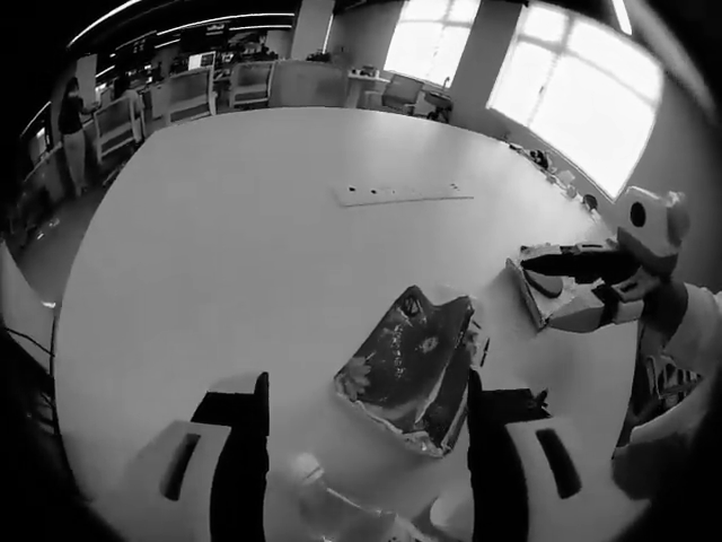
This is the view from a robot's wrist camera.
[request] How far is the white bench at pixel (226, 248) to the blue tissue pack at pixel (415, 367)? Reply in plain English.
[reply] The 3D distance between the white bench at pixel (226, 248) and the blue tissue pack at pixel (415, 367) comes to 22.3 centimetres.
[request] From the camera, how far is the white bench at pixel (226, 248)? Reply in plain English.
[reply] Looking through the camera, the white bench at pixel (226, 248) is about 22.6 centimetres away.
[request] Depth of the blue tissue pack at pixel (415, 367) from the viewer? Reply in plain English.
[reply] The z-distance from the camera to the blue tissue pack at pixel (415, 367) is 17.4 centimetres.
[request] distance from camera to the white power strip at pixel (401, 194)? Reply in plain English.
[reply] The distance between the camera and the white power strip at pixel (401, 194) comes out to 36.8 centimetres.
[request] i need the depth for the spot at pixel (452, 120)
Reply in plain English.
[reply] From where the picture was taken, the spot at pixel (452, 120) is about 249.6 centimetres away.
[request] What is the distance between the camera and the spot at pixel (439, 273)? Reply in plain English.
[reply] The range from the camera to the spot at pixel (439, 273) is 27.1 centimetres.
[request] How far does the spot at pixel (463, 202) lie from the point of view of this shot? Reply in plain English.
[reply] The distance from the camera to the spot at pixel (463, 202) is 40.9 centimetres.
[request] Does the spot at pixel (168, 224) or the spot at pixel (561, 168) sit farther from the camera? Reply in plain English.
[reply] Of the spot at pixel (168, 224) and the spot at pixel (561, 168), the more remote from the camera is the spot at pixel (561, 168).
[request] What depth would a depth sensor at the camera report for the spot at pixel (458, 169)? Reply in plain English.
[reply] In camera coordinates, the spot at pixel (458, 169) has a depth of 52.9 centimetres.
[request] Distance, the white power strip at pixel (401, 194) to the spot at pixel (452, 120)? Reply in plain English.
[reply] The direct distance between the white power strip at pixel (401, 194) and the spot at pixel (452, 120) works out to 296.7 centimetres.
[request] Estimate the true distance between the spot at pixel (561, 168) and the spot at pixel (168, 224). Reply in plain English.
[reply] Between the spot at pixel (561, 168) and the spot at pixel (168, 224), the distance is 266.5 centimetres.
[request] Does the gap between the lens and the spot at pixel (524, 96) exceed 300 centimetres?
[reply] no
